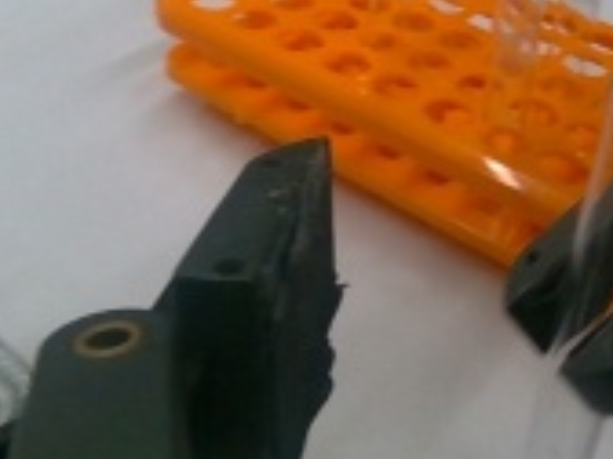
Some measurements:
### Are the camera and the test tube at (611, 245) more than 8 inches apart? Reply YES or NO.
NO

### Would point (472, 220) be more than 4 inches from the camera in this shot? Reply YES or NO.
YES

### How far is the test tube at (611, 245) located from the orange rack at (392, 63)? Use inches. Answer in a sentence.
The distance from the test tube at (611, 245) to the orange rack at (392, 63) is 6.7 inches.

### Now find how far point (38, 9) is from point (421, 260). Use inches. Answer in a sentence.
The estimated distance from point (38, 9) to point (421, 260) is 9.3 inches.

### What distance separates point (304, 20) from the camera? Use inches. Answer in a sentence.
The camera depth at point (304, 20) is 12.3 inches.

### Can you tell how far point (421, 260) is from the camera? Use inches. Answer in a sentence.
The depth of point (421, 260) is 11.2 inches.

